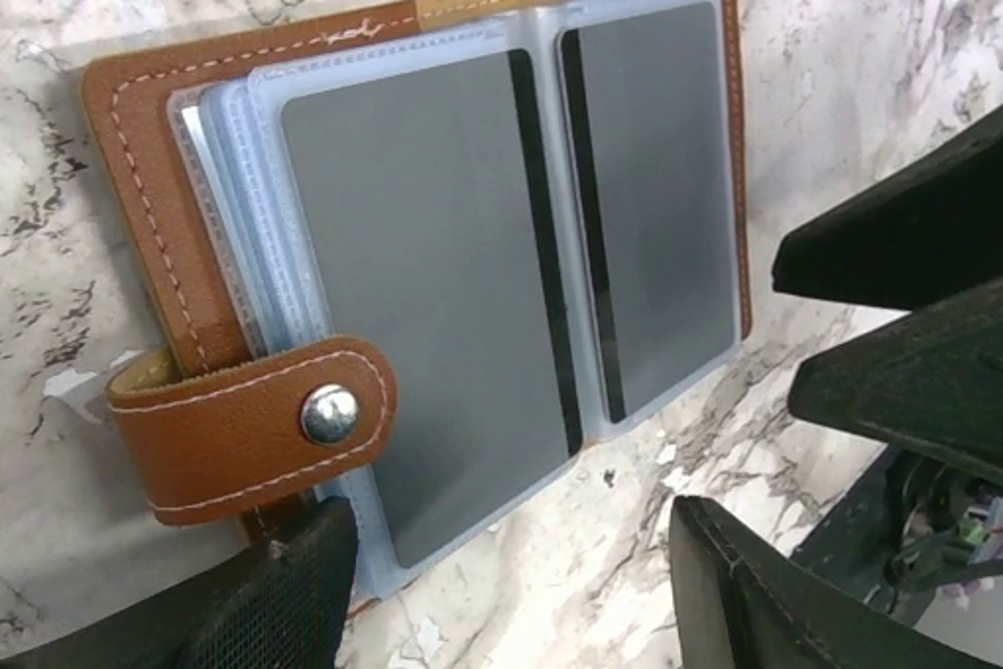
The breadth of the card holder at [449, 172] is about 9.5 cm.
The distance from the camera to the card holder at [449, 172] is 15.0 cm.
